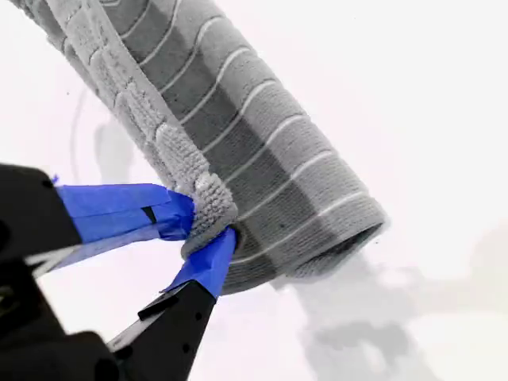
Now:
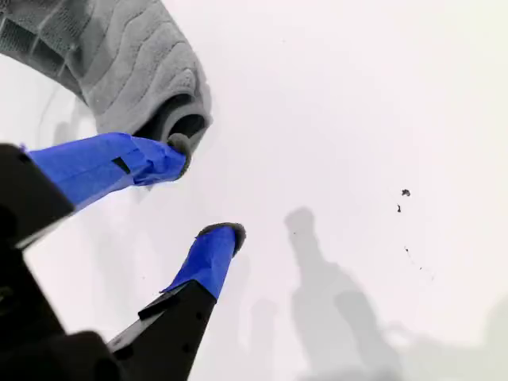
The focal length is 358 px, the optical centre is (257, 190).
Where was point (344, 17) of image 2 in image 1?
out of view
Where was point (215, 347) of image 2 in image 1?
[274, 345]
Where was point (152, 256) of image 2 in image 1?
[180, 262]
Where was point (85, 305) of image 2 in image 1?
[113, 322]
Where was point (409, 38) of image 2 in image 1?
out of view
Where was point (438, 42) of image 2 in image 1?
out of view
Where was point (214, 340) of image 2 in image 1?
[272, 338]
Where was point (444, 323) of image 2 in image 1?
out of view
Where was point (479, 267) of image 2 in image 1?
out of view
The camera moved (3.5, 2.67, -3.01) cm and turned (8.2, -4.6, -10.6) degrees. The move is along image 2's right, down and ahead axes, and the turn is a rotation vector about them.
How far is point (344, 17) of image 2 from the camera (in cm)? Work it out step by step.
Same point in image 1: out of view, so can't triangulate
Depth by eye ≈ 21.2 cm
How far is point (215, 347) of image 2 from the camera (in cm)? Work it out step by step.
Same point in image 1: (274, 345)
Lens distortion: small
Without the rotation = (274, 345) rotated by (-8.2, 4.6, 10.6) degrees = (269, 414)
Disparity in y = 414 − 347 = 67 px
Pixels from centre = 414 − 190 = 224 px
Depth = (focal length × move down − pixels from centre × move ahead) / disparity = (358 × 2.67 − 224 × (-3.01)) / 67 = (955.86 − (-674.24)) / 67 = 1630.1 / 67 = 24.3 cm
